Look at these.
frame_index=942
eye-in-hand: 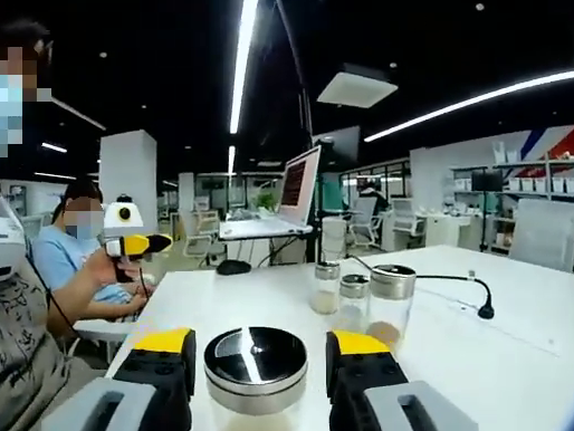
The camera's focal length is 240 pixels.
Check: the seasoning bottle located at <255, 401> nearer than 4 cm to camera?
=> No.
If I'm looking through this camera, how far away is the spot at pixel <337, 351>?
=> 8.4 cm.
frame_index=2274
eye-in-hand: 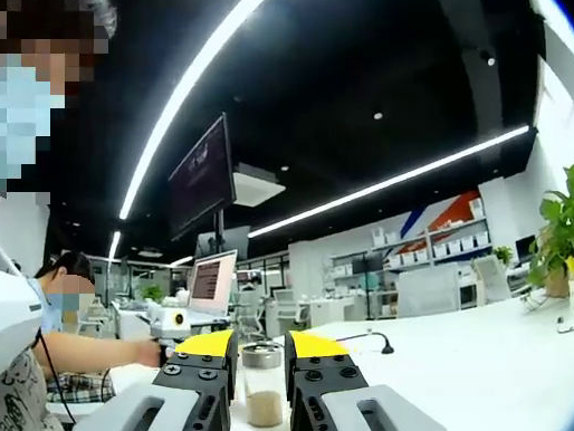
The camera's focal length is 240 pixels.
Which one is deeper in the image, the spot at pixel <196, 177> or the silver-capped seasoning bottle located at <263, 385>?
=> The spot at pixel <196, 177>.
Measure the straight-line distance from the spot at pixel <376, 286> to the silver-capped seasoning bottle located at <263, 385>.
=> 404.3 cm.
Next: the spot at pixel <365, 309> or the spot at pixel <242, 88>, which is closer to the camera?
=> The spot at pixel <242, 88>.
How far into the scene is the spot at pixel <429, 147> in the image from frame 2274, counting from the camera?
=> 340.2 cm.
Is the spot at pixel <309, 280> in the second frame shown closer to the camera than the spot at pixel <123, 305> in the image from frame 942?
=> No.
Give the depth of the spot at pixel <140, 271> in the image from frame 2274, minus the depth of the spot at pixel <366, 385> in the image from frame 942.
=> 453.1 cm.
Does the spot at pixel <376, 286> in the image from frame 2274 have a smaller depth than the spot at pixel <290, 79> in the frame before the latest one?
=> No.
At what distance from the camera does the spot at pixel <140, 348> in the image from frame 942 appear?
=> 6.4 cm.
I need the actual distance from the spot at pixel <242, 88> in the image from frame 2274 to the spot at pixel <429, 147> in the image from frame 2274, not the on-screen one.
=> 313.4 cm.
